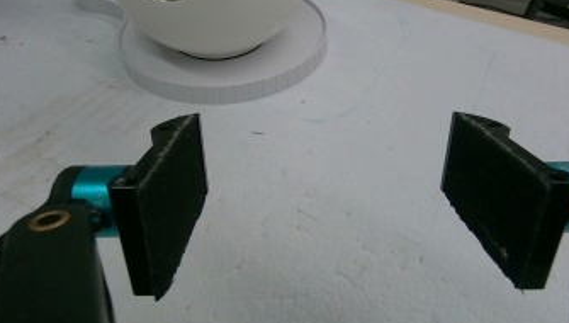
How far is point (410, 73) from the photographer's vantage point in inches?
10.87

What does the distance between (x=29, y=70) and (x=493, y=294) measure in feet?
1.109

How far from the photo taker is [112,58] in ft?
0.962

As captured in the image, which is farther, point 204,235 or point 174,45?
point 174,45

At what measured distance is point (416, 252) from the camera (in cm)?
17.9

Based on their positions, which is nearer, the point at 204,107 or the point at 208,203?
the point at 208,203

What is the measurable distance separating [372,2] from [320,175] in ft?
0.749

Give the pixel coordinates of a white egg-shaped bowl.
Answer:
(197, 2)

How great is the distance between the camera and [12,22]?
335 mm

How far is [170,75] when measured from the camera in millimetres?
257

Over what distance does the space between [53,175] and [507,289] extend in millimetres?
244

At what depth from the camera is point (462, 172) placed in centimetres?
9.7

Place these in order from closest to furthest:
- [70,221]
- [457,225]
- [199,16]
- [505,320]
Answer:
[70,221]
[505,320]
[457,225]
[199,16]

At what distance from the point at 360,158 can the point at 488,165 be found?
13.3 centimetres

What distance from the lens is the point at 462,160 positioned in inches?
3.81

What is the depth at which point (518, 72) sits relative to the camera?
10.92 inches

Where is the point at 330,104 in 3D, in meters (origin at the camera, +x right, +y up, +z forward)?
(0.032, 0.039, 0.253)

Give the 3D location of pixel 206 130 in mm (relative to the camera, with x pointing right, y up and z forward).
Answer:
(-50, 20, 238)
